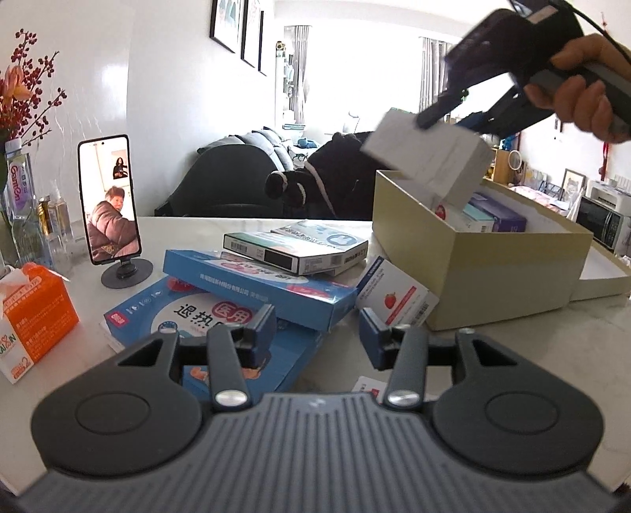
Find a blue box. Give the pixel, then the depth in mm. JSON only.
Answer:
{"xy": [268, 288], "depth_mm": 222}

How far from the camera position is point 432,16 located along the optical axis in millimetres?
2835

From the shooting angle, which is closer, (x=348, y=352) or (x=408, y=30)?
(x=348, y=352)

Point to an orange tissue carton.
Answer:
(36,312)

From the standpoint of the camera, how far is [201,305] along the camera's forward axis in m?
0.242

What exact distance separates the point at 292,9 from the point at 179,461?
4.195 meters

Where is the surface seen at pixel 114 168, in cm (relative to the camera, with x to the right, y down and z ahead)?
(-26.0, -9.6, 30.3)

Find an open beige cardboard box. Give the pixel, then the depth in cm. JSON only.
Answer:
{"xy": [473, 268], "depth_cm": 25.3}

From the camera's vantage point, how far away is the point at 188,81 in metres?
1.126

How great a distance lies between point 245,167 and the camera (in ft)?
3.747

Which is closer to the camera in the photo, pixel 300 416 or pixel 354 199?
pixel 300 416

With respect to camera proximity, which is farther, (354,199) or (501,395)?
(354,199)

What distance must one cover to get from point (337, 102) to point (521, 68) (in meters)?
4.616

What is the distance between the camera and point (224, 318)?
23.0cm

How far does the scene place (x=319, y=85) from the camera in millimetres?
4164

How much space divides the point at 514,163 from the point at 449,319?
332.7 cm

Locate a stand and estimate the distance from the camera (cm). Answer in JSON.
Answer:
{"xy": [127, 274], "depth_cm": 35.7}

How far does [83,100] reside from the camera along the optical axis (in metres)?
0.504

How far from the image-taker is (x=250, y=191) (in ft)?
3.857

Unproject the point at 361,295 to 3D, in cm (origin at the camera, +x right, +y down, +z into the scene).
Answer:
(4.6, 5.4, 30.3)

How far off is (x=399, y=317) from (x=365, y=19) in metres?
4.037
